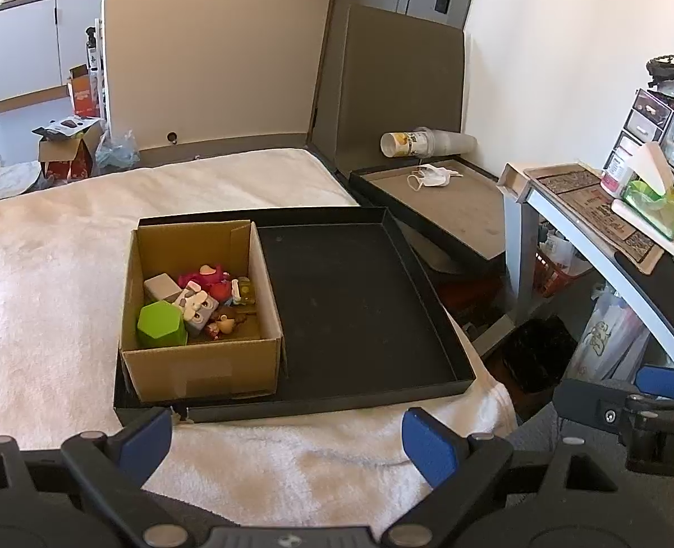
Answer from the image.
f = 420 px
**Question:** I want to know how far the shallow black tray at 351,304 is from the camera. I need it in centimeters.
**Answer:** roughly 58.0cm

**Question:** Which object, the brown cardboard box at 205,374 or the spot at 546,334, has more distance to the camera?
**Answer:** the spot at 546,334

**Question:** In this picture, how far from the camera is the grey cube toy at 197,306? I need it in centimeters.
**Answer:** roughly 45.9cm

**Question:** From this vantage point, how far off is the pink toy at 207,277? I need it in centimeters.
**Answer:** roughly 51.6cm

